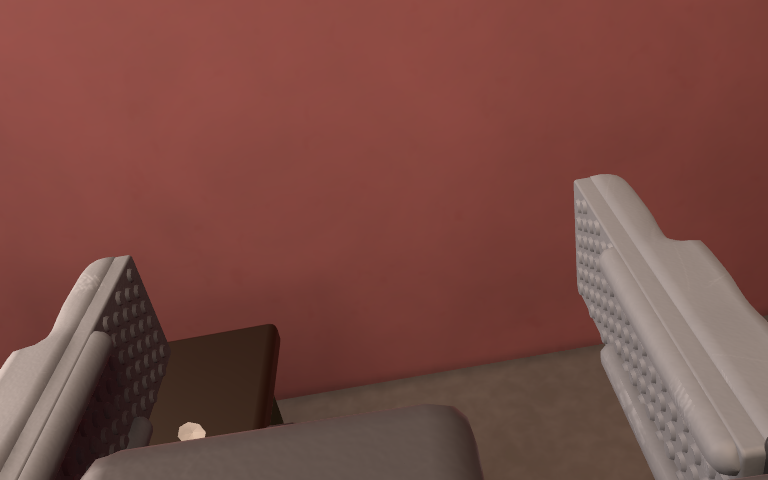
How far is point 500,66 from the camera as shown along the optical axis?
154.0 centimetres

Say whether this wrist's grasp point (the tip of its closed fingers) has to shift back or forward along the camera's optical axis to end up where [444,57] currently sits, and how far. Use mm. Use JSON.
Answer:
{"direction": "forward", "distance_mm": 1366}

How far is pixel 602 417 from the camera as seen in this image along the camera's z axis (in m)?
1.718

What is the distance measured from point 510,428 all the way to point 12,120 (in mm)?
1345

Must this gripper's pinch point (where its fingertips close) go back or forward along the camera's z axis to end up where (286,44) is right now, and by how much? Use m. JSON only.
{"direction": "forward", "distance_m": 1.336}

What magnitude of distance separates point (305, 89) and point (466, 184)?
436 mm

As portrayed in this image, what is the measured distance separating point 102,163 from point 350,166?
1.838 feet

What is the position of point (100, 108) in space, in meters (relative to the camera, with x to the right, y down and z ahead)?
(-0.616, -0.286, 1.543)

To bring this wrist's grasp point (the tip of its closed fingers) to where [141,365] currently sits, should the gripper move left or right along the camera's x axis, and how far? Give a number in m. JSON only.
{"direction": "left", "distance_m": 0.045}

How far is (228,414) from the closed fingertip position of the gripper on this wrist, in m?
1.025

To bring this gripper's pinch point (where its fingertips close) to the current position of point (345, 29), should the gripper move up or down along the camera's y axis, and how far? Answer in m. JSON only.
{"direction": "up", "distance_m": 0.446}

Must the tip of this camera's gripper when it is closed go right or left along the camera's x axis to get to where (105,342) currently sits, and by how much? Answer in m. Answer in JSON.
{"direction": "left", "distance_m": 0.045}

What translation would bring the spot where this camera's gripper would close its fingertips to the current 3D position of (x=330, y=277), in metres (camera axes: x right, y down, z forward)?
(-0.130, 0.088, 1.631)

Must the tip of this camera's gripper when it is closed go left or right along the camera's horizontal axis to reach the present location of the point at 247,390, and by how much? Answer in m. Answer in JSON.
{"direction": "left", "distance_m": 0.217}

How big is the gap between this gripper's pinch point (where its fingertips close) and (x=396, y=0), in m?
1.395

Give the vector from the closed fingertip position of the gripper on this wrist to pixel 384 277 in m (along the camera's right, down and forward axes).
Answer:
(0.006, 0.088, 1.639)

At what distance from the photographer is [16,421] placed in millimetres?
111

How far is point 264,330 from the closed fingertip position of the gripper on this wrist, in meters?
1.167

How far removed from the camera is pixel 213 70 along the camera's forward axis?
4.966ft

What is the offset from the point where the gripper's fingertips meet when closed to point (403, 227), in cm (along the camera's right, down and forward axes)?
(5.3, -3.7, 156.9)
